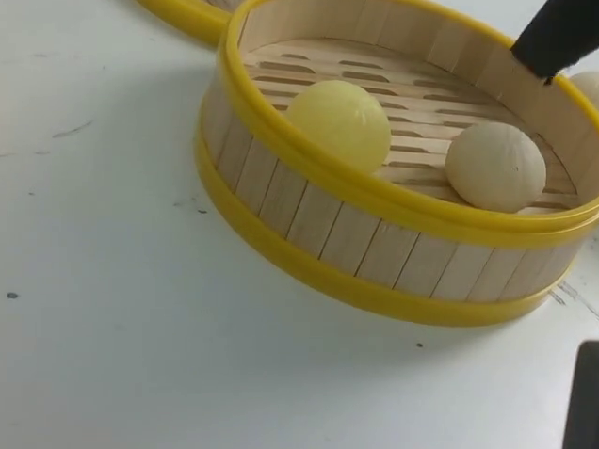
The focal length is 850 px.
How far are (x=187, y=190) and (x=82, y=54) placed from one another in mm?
123

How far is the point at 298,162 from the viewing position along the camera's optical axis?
368 millimetres

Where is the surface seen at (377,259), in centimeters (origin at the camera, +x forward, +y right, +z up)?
(37.9, 3.5, -1.6)

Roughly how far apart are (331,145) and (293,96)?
0.243 feet

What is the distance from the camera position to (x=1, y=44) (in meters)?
0.467

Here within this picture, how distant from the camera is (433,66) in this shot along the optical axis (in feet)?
1.759

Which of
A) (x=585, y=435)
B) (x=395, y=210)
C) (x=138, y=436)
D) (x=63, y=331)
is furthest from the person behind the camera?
(x=395, y=210)

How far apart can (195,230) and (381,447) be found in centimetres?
13.4

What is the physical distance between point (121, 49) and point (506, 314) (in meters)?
0.268

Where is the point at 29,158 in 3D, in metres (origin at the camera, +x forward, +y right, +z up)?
(0.404, -0.127, 0.031)

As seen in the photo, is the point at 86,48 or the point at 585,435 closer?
the point at 585,435

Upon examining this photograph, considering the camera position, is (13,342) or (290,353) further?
(290,353)

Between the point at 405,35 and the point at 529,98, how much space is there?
0.283 feet

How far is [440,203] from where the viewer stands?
36.1cm

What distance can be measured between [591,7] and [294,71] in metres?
0.171

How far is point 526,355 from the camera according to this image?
407 millimetres

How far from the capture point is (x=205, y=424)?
0.322 meters

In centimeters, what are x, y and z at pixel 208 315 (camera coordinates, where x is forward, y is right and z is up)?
(36.3, -3.9, -3.9)

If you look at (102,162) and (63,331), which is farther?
(102,162)

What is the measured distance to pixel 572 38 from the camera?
388 millimetres

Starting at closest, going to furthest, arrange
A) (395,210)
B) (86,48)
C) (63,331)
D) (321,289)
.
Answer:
(63,331), (395,210), (321,289), (86,48)

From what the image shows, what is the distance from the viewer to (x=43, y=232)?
1.216 ft

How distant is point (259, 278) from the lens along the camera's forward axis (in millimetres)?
390
